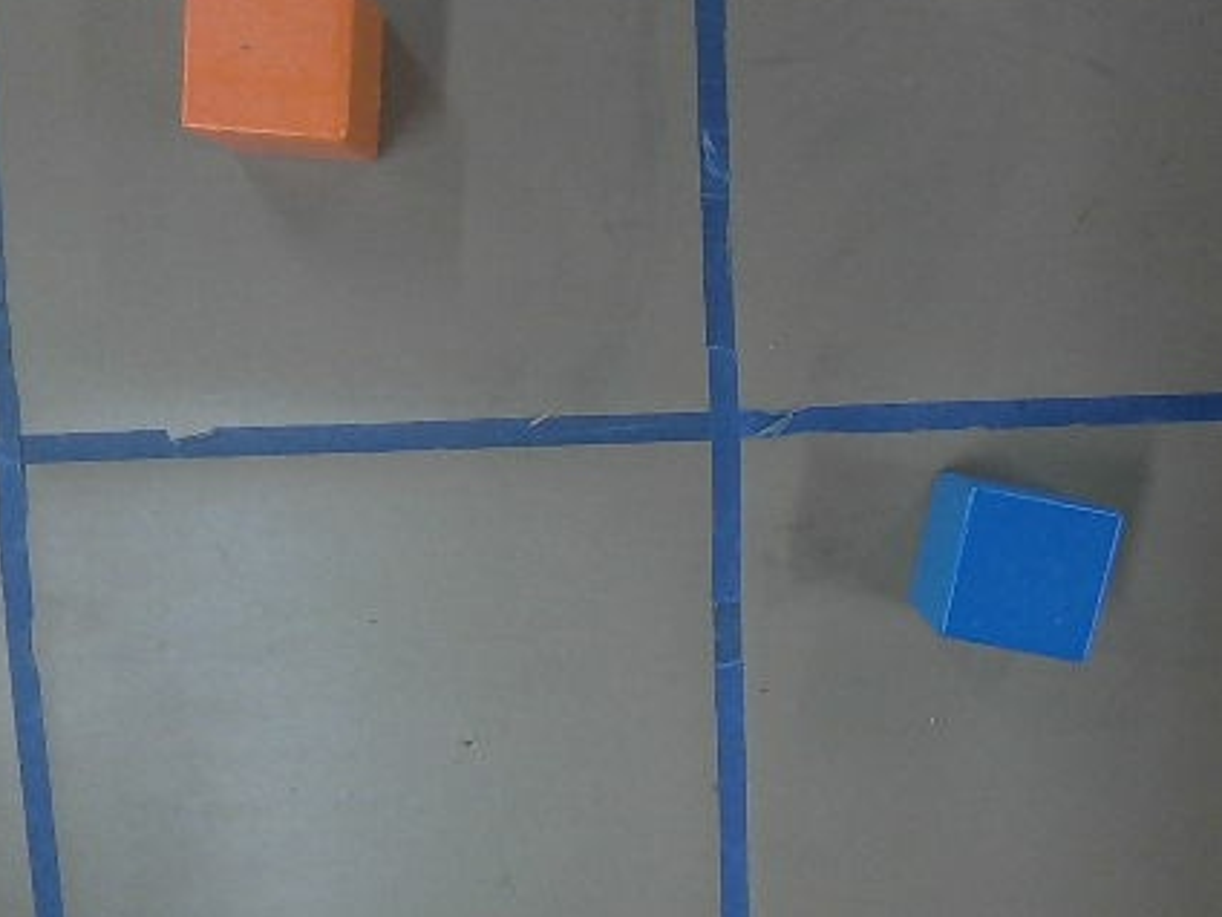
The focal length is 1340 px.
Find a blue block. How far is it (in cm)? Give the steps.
Pixel: (1015, 563)
Endpoints: (924, 549), (1104, 588)
Apparent size = sqrt((1104 - 924)^2 + (588 - 549)^2) = 184 px
Actual size: about 6.0 cm
Depth = focal length * actual size / apparent size = 1340 * 6.0 / 184 = 43.7 cm
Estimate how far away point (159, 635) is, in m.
0.467
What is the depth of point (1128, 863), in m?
0.485
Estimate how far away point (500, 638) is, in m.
0.469
